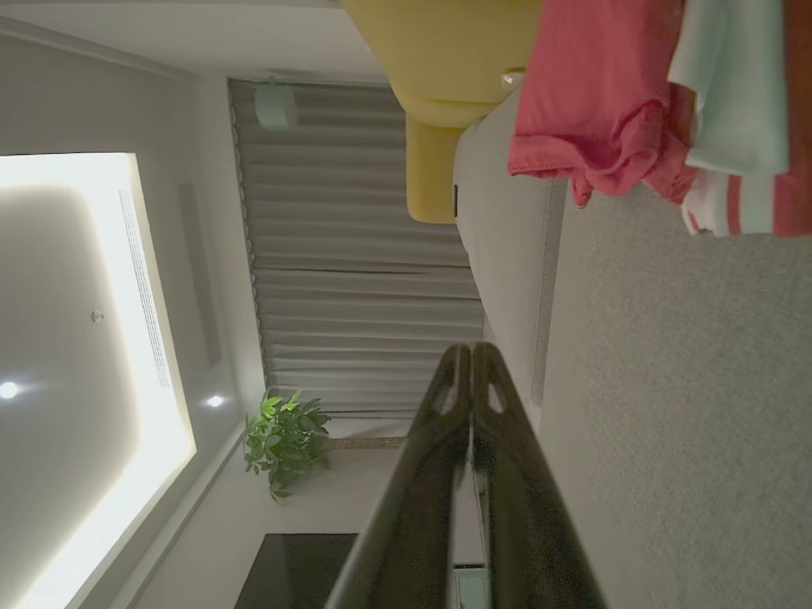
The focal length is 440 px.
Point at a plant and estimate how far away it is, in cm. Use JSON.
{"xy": [285, 431], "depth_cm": 340.2}
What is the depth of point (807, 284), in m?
0.138
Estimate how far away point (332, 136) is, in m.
3.542
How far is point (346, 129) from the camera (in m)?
3.529
